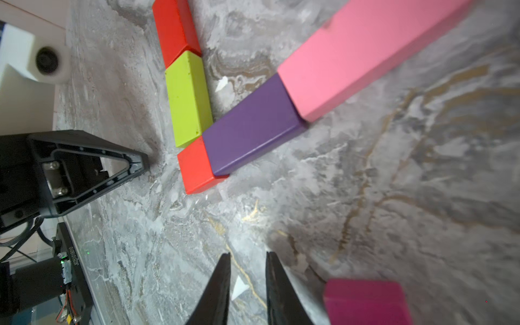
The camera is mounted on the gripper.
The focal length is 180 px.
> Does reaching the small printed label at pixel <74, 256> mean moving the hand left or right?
Should be left.
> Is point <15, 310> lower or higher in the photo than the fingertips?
Point <15, 310> is lower in the photo.
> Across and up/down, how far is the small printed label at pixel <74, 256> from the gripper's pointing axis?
It's 12.3 in to the left and 7.7 in down in the gripper's frame.
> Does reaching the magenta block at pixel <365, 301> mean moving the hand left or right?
Should be right.
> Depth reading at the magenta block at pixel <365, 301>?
Its depth is about 2.7 in.
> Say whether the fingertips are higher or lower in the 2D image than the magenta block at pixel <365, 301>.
In the 2D image, the fingertips appear higher than the magenta block at pixel <365, 301>.
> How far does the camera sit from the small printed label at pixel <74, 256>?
12.6 in, roughly.
